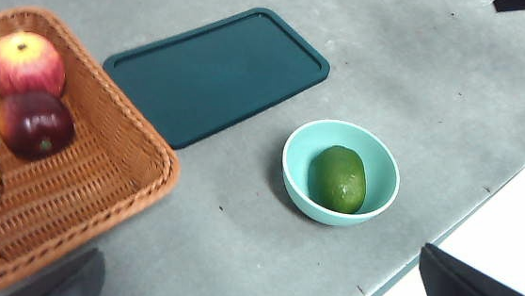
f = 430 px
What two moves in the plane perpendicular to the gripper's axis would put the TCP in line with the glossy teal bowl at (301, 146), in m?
0.040 m to the right, 0.083 m down
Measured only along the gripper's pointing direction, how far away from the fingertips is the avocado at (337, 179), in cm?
approx. 29.5 cm
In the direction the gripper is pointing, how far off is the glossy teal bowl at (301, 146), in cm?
approx. 33.4 cm
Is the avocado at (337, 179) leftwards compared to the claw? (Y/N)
N
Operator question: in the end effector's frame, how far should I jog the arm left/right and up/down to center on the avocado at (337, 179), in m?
0.074 m to the right, 0.105 m down
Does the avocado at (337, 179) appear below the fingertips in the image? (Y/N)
N
